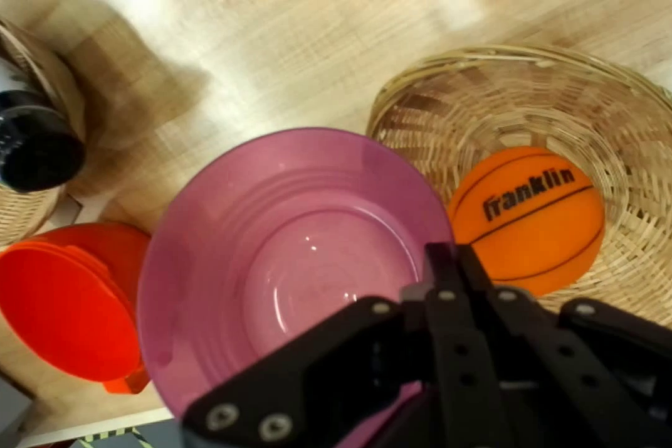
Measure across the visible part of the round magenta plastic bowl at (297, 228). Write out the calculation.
Real size ≈ 12.4 cm
Edge pixels: (138, 320), (414, 169)
Size in pixels = √((414 − 138)² + (320 − 169)²) = 315 px
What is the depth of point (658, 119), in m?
0.24
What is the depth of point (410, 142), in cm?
29.5
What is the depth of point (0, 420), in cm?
60.3
